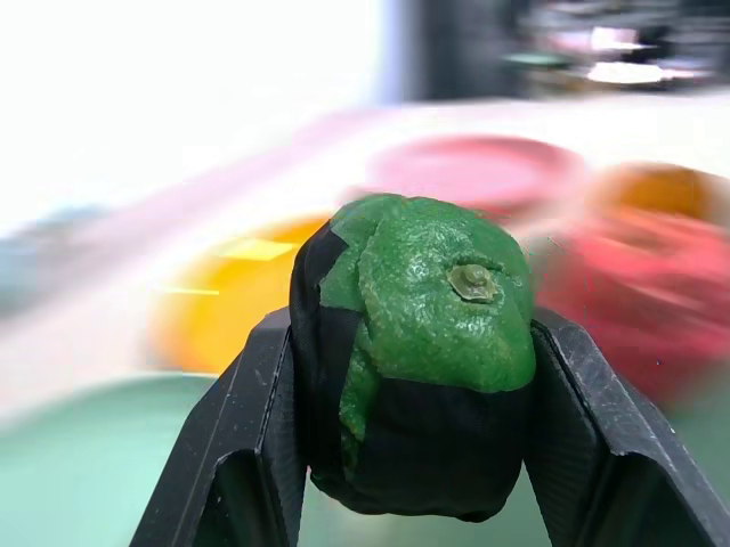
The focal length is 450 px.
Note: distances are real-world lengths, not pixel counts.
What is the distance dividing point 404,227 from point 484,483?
1.74 inches

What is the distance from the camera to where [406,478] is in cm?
7.0

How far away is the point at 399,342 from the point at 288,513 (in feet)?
0.099

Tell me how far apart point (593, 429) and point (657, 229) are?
152 mm

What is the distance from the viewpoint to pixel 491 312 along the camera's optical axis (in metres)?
0.071

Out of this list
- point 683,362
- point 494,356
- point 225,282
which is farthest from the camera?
point 225,282

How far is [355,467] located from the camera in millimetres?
70

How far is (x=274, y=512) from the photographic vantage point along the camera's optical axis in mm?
62

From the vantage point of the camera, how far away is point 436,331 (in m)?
0.067

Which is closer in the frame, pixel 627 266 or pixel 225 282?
pixel 627 266

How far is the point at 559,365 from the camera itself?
7.1 cm

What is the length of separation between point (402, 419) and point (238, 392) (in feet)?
0.080

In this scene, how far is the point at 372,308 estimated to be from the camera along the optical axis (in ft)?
0.223

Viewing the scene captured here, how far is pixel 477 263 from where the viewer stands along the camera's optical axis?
77mm

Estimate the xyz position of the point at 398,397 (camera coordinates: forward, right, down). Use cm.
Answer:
(6.6, 0.5, 1.8)

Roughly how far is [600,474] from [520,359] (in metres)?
0.019

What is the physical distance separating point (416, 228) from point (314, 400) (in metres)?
0.033

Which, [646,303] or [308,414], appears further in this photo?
[646,303]

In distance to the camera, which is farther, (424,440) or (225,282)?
(225,282)

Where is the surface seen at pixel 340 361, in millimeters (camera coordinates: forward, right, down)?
(68, -4, 13)

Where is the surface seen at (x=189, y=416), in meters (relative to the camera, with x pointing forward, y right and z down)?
(0.066, -0.026, 0.021)

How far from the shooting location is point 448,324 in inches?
2.66

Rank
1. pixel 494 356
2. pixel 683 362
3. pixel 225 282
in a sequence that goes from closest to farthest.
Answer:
pixel 494 356
pixel 683 362
pixel 225 282
